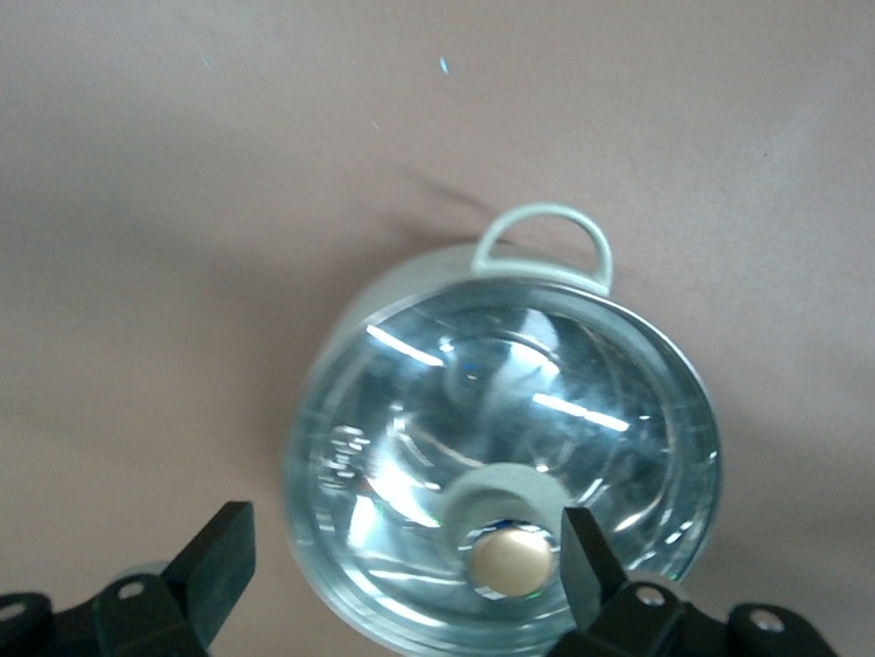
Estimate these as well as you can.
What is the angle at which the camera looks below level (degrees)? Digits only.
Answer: 76
